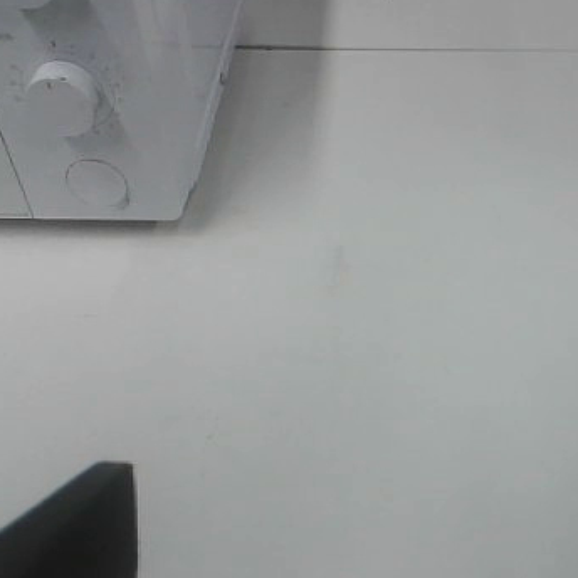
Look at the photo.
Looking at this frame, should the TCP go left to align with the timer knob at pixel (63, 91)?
Yes

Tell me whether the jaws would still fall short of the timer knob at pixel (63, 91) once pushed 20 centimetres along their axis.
Yes

